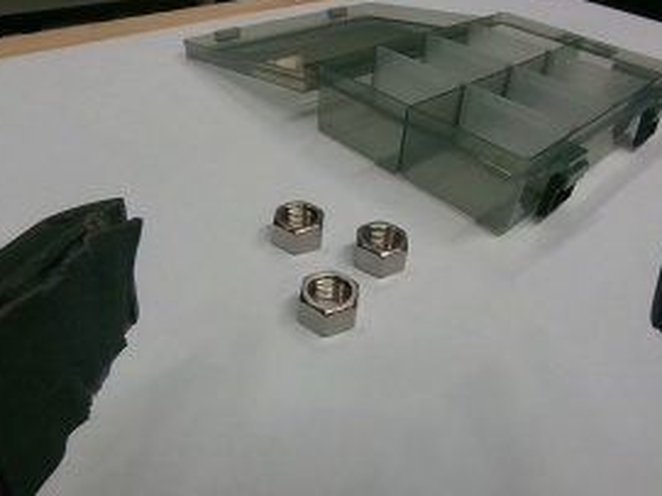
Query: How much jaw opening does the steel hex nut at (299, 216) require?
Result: 2.0 cm
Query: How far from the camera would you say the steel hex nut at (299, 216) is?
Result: 23.2 cm
